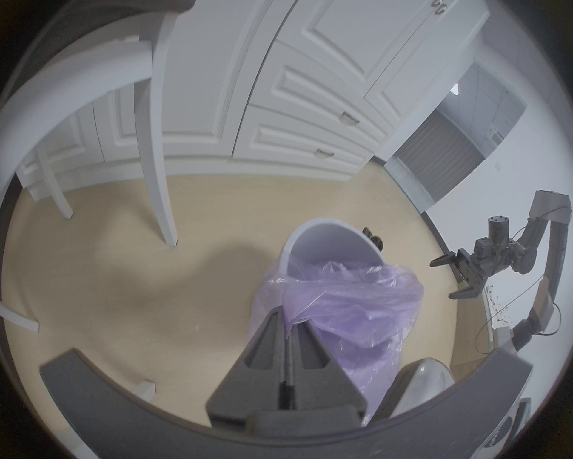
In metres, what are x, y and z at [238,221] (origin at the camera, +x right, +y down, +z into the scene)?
(-0.146, -0.027, 0.455)

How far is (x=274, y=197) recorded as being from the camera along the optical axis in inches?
22.87

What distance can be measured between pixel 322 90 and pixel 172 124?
17.63 inches

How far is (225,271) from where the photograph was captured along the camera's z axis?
1.177ft

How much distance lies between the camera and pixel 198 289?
0.308 m

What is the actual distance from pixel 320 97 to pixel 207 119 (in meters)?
0.351

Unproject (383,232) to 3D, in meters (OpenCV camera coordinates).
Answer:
(0.598, 0.009, 0.859)

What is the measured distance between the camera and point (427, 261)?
1045 millimetres

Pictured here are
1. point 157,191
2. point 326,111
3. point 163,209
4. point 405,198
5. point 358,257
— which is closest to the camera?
point 157,191

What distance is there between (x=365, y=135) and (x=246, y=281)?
0.800 metres

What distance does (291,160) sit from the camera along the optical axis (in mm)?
612

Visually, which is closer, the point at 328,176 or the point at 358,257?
the point at 358,257

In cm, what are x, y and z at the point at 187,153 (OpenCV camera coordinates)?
(-29.7, -23.2, 38.6)

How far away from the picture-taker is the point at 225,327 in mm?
290

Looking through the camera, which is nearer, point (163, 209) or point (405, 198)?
point (163, 209)

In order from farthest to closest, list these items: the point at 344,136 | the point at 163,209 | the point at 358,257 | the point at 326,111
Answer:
the point at 344,136 > the point at 326,111 > the point at 358,257 > the point at 163,209

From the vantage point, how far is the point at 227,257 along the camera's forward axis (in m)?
0.382

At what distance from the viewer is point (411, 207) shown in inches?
65.82

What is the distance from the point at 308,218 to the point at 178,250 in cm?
45.6

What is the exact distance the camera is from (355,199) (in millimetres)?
914

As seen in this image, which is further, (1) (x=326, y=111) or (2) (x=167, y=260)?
(1) (x=326, y=111)

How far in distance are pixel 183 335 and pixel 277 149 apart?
2.015 feet

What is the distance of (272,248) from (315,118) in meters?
0.466
